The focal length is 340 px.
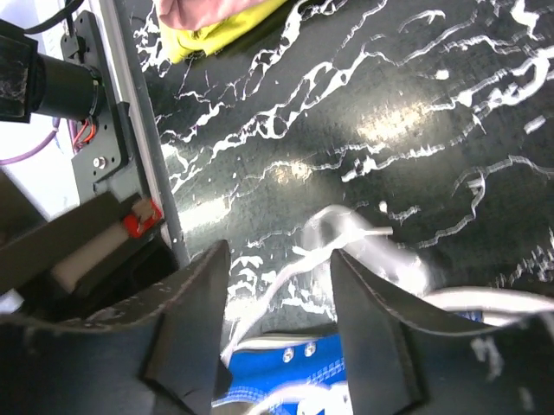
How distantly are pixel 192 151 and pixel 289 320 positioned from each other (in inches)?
7.08

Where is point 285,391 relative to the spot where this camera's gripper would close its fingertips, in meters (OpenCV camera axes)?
(0.005, 0.092, 0.059)

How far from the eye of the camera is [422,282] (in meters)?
0.220

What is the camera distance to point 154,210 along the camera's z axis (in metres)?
0.127

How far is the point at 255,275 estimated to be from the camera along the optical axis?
292mm

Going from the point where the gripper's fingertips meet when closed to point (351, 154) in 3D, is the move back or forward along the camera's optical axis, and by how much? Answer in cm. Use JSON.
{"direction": "forward", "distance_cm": 9.3}

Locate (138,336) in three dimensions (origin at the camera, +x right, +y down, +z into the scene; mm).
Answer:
(-26, 23, 62)

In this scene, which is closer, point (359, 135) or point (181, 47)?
point (359, 135)

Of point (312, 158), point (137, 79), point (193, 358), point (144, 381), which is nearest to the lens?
point (144, 381)

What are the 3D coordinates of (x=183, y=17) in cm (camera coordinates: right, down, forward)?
(-7.3, -14.6, 25.2)

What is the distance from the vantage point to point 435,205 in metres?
0.214

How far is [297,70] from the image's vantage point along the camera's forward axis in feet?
0.862

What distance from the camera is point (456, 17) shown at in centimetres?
20.3

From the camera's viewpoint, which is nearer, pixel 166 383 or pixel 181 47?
pixel 166 383

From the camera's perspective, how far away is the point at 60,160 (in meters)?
0.455

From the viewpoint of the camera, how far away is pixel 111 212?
0.357 ft

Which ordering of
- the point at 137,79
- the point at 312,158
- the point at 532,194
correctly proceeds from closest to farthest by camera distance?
1. the point at 532,194
2. the point at 312,158
3. the point at 137,79

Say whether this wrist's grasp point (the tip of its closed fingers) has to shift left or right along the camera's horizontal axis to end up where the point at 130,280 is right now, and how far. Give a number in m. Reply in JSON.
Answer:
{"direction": "left", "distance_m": 0.051}

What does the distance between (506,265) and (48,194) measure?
1.782 feet

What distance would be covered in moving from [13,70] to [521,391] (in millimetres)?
403

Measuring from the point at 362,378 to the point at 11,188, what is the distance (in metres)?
0.116

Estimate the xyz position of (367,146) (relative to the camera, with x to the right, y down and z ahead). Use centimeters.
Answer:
(6.1, -4.5, 23.6)

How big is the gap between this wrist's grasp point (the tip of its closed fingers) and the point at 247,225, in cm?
14.8

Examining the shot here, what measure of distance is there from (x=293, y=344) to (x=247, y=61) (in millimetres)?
230

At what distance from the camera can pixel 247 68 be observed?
289 mm

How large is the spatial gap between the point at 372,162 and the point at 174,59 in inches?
8.39
